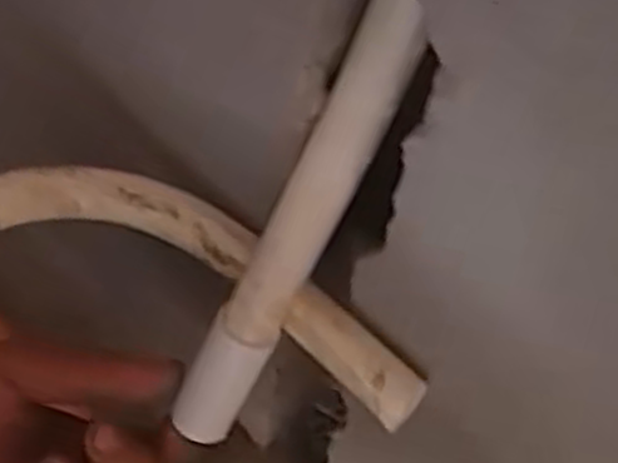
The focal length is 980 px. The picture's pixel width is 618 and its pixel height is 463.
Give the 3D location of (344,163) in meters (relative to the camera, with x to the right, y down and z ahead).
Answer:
(0.010, -0.020, 0.288)

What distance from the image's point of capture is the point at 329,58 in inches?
10.82

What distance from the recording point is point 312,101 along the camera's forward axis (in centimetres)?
29.2

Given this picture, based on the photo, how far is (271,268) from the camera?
0.319 metres

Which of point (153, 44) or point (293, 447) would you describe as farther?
point (293, 447)

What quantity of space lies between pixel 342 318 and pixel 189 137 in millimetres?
85

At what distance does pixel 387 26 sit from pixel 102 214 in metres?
0.157

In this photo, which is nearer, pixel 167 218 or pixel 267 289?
pixel 267 289

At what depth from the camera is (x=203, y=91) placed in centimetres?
31.8

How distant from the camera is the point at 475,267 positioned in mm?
287

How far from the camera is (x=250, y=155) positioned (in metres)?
0.326

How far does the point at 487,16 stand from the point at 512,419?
154mm

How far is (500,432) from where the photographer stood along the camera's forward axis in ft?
1.108

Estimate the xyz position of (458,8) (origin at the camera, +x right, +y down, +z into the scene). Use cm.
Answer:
(3.5, -5.3, 23.0)

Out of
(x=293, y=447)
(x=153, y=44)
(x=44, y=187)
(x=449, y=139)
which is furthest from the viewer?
(x=293, y=447)

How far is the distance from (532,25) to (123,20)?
155 millimetres

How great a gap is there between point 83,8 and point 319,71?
110mm

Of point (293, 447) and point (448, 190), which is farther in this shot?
point (293, 447)

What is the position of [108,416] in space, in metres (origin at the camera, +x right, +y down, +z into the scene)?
(-0.075, 0.069, 0.368)

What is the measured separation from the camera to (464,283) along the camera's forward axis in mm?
295

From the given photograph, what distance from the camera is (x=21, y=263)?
0.594 metres

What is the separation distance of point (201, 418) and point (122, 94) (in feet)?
0.414

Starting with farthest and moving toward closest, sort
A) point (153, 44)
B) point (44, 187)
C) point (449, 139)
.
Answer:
point (44, 187)
point (153, 44)
point (449, 139)
